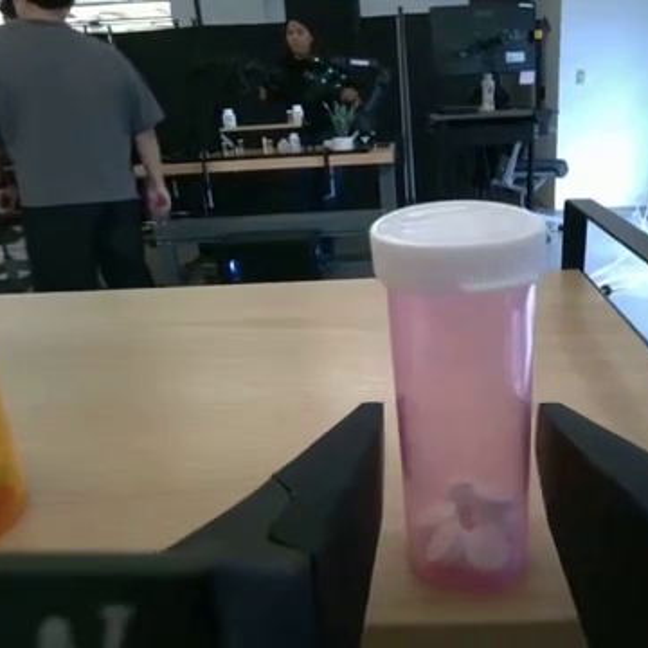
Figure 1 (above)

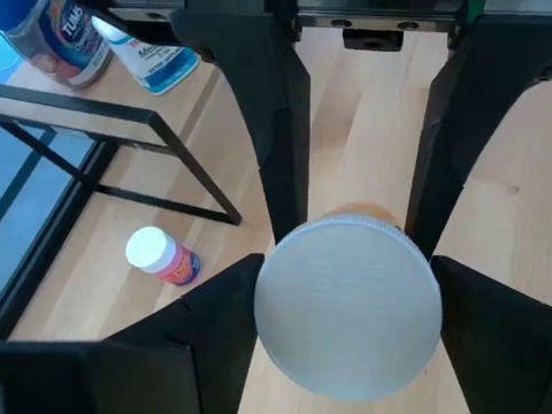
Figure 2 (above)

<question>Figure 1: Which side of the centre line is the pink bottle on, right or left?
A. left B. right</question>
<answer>B</answer>
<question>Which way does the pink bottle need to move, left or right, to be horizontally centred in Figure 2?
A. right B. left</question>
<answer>A</answer>
